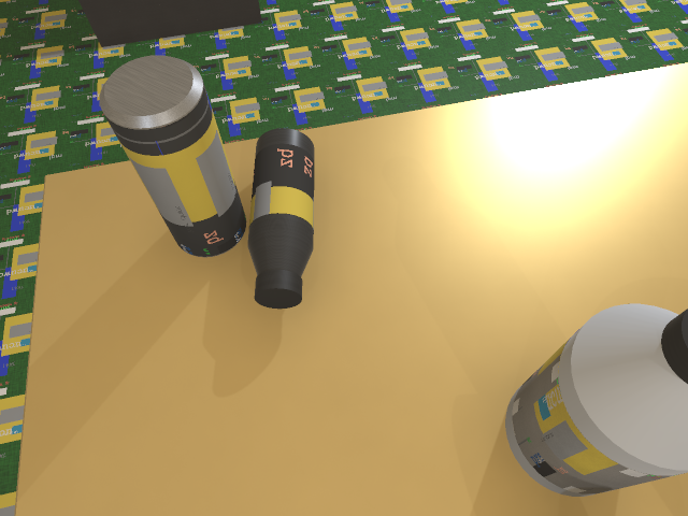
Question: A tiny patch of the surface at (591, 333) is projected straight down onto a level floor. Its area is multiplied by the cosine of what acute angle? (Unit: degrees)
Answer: 54

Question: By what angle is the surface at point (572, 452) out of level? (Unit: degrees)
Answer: 90

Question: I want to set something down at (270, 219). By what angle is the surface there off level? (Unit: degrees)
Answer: 12

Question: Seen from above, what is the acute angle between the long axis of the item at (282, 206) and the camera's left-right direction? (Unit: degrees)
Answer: 89

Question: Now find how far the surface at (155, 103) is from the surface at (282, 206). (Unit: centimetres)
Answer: 10

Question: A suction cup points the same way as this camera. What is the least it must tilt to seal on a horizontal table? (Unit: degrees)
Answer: 30

